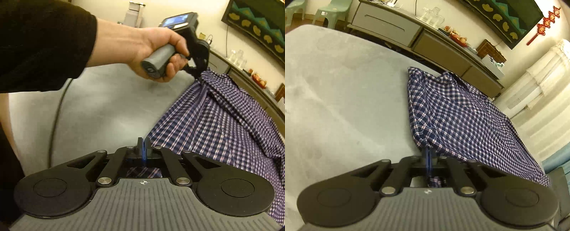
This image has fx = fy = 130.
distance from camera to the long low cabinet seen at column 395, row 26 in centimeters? 90.3 cm
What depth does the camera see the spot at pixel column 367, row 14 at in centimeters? 77.7 cm
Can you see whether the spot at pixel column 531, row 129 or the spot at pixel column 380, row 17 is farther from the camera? the spot at pixel column 531, row 129
